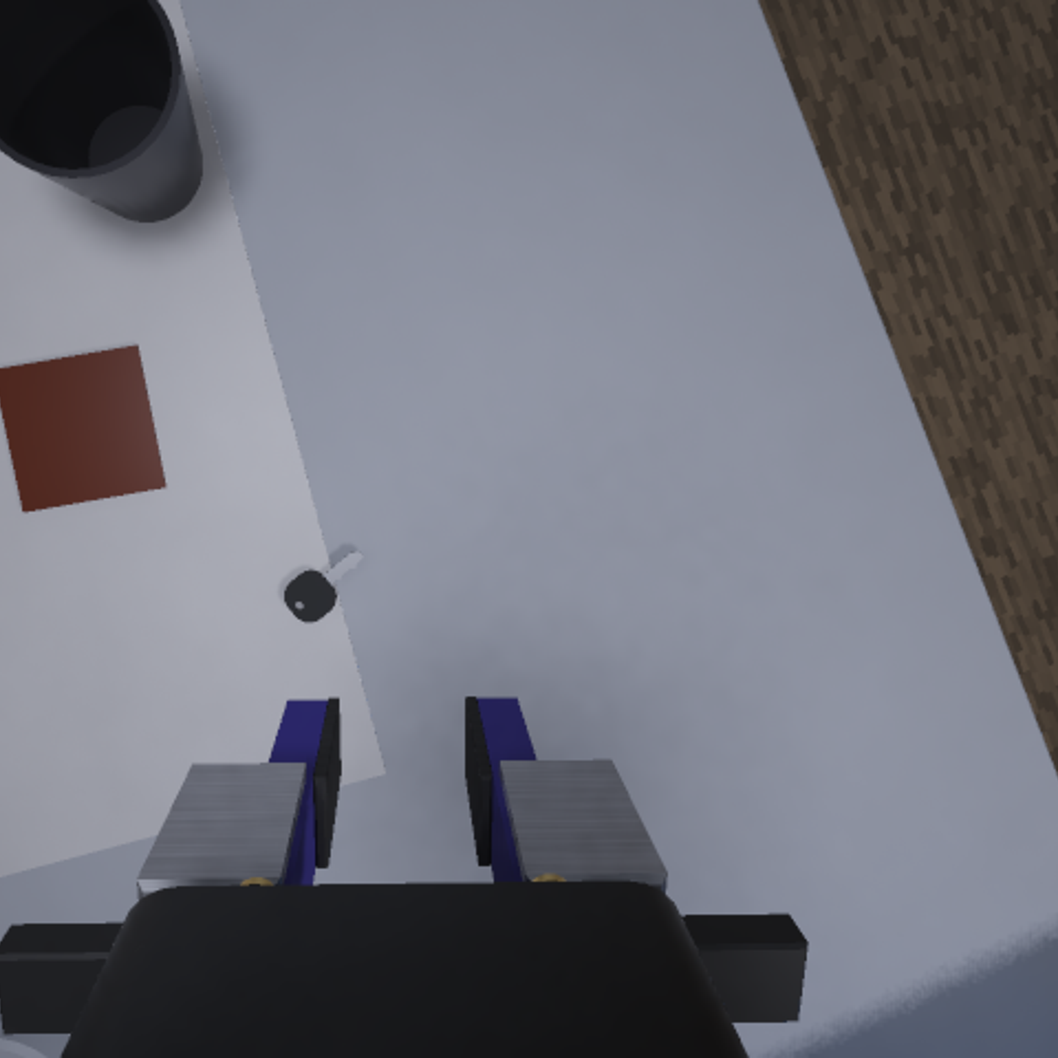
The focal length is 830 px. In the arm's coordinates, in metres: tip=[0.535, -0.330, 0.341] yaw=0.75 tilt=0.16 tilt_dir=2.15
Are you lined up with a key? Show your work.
Key: at (318, 589)
Going straight down, the gripper lands at: (388, 574)
Offset right in the picture ≈ -0.033 m
Offset up in the picture ≈ -0.006 m
Picture right, in the arm's axes = (cos(yaw), sin(yaw)) = (cos(0.75), sin(0.75)) = (0.732, 0.682)
Picture up, in the arm's axes = (-sin(yaw), cos(yaw)) = (-0.682, 0.732)
Move = offset right * picture right + offset up * picture up = -0.033 * (0.732, 0.682) + (-0.006) * (-0.682, 0.732) = (-0.020, -0.027) m
New position = tip + move = (0.535, -0.330) + (-0.020, -0.027) = (0.515, -0.357) m
Distance to move = sqrt((-0.020)^2 + (-0.027)^2) = 0.034 m
Lined up (within 0.02 m)? 0.034 >= 0.02, so no
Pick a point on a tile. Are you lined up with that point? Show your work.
Tile: at (80, 428)
Going straight down, the gripper lands at: (388, 574)
Offset right in the picture ≈ -0.143 m
Offset up in the picture ≈ 0.071 m
Picture right, in the arm's axes = (cos(yaw), sin(yaw)) = (cos(0.75), sin(0.75)) = (0.732, 0.682)
Picture up, in the arm's axes = (-sin(yaw), cos(yaw)) = (-0.682, 0.732)
Move = offset right * picture right + offset up * picture up = -0.143 * (0.732, 0.682) + 0.071 * (-0.682, 0.732) = (-0.153, -0.046) m
New position = tip + move = (0.535, -0.330) + (-0.153, -0.046) = (0.382, -0.376) m
Distance to move = sqrt((-0.153)^2 + (-0.046)^2) = 0.160 m
Lined up (within 0.02 m)? 0.160 >= 0.02, so no
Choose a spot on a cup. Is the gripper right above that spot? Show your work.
Cup: at (87, 98)
Going straight down, the gripper lands at: (388, 574)
Offset right in the picture ≈ -0.129 m
Offset up in the picture ≈ 0.213 m
Picture right, in the arm's axes = (cos(yaw), sin(yaw)) = (cos(0.75), sin(0.75)) = (0.732, 0.682)
Picture up, in the arm's axes = (-sin(yaw), cos(yaw)) = (-0.682, 0.732)
Move = offset right * picture right + offset up * picture up = -0.129 * (0.732, 0.682) + 0.213 * (-0.682, 0.732) = (-0.240, 0.068) m
New position = tip + move = (0.535, -0.330) + (-0.240, 0.068) = (0.295, -0.262) m
Distance to move = sqrt((-0.240)^2 + 0.068^2) = 0.249 m
Lined up (within 0.02 m)? 0.249 >= 0.02, so no
